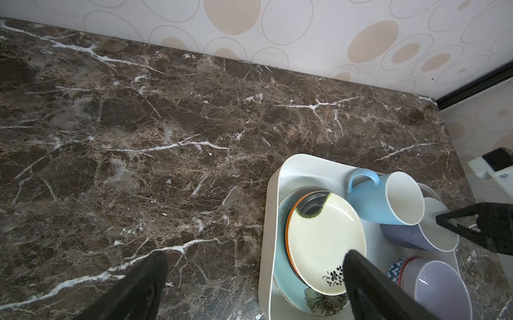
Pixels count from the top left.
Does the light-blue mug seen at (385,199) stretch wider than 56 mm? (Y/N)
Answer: Y
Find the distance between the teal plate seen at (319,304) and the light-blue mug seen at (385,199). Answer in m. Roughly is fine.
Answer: about 0.19 m
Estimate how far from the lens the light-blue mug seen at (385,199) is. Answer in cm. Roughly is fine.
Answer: about 29 cm
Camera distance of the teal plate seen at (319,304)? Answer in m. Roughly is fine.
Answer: about 0.29 m
